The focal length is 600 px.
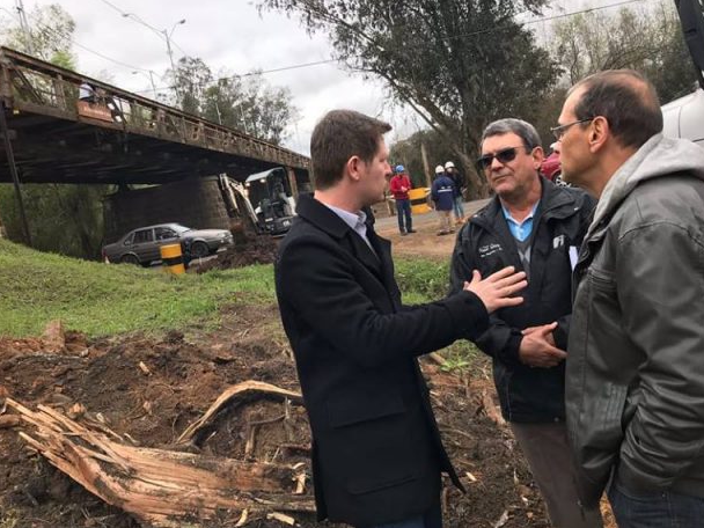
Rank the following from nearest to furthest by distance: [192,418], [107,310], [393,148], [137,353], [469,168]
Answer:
[192,418] < [137,353] < [107,310] < [469,168] < [393,148]

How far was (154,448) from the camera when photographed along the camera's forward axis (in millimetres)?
3485

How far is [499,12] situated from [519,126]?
22.8m

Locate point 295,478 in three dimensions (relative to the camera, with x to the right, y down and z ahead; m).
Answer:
(-0.31, 1.16, 3.25)

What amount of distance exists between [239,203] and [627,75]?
21972 mm

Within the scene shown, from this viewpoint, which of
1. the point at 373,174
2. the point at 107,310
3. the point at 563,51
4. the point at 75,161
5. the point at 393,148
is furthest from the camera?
the point at 393,148

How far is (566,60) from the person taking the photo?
38141 millimetres

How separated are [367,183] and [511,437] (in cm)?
263

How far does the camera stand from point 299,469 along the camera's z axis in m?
3.32

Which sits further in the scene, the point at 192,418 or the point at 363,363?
the point at 192,418

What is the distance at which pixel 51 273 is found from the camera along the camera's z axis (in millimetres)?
10997

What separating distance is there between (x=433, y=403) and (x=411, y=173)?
1746 inches

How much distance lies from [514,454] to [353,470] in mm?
2177

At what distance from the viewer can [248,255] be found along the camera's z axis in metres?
16.4

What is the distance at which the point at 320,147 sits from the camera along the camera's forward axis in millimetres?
1886

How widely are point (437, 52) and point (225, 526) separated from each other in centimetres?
2292

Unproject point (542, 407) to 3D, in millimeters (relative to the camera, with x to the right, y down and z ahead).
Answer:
(763, 573, 2447)

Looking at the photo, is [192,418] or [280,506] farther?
[192,418]

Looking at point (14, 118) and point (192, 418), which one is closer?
point (192, 418)

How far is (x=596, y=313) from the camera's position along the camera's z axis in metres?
1.58

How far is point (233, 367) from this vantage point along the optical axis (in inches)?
204

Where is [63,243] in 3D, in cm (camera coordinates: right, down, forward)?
(-1453, -102, 2960)

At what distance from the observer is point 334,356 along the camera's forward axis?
182 centimetres
